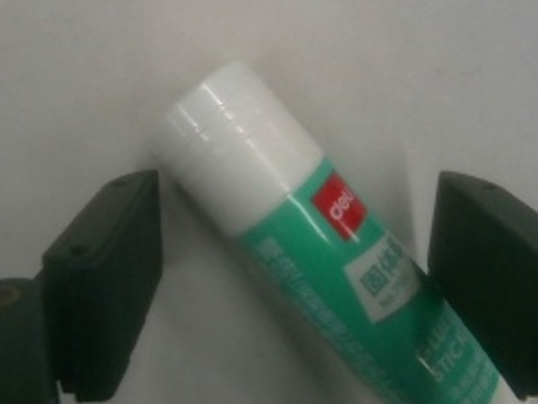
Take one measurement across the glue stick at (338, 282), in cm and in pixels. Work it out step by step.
Real size ≈ 2.3 cm
Edge pixels: (305, 313), (391, 234)
Size in the image = √((391 - 305)² + (313 - 234)²) = 117 px
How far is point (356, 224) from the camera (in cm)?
8.8
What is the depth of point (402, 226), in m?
0.114
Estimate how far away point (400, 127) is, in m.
0.115
